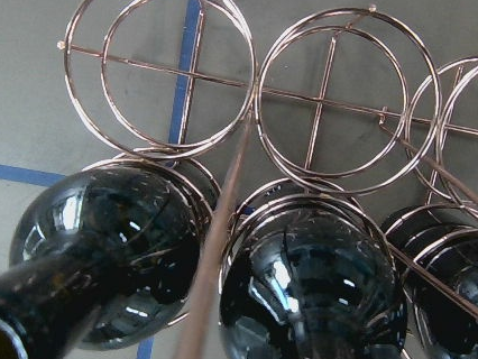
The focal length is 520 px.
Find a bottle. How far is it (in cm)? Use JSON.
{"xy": [104, 254], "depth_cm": 16.7}
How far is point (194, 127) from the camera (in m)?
0.35
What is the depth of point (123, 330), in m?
0.19
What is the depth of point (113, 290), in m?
0.16
